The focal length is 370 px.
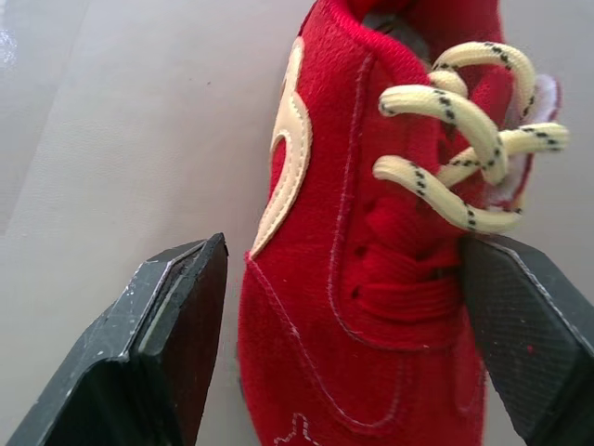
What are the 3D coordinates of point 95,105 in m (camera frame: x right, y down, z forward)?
(-0.072, -0.040, 0.127)

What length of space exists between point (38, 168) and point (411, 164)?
0.12 m

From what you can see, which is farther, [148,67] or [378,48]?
[148,67]

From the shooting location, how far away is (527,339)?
6.6cm

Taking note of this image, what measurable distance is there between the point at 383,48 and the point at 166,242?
0.09 meters

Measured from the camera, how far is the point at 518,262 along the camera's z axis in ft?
0.24

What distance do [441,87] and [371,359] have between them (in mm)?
63

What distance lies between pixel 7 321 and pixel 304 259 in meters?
0.09

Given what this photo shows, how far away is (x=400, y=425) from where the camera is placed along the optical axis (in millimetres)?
85

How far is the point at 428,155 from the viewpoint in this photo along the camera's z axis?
0.08 metres

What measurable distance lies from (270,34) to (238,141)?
0.05 metres

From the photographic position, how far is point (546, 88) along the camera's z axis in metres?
0.09

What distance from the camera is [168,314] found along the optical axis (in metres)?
0.06

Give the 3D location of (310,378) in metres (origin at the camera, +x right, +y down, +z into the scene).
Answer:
(0.003, 0.038, 0.089)

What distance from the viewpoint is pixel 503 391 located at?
7.3cm

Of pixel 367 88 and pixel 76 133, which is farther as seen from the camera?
pixel 76 133

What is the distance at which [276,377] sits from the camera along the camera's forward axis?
93 millimetres

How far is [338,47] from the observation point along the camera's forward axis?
0.09 m

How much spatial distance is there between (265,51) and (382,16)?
5.1 cm

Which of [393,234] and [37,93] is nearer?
[393,234]

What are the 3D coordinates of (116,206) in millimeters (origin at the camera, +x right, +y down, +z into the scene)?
(-61, -5, 122)
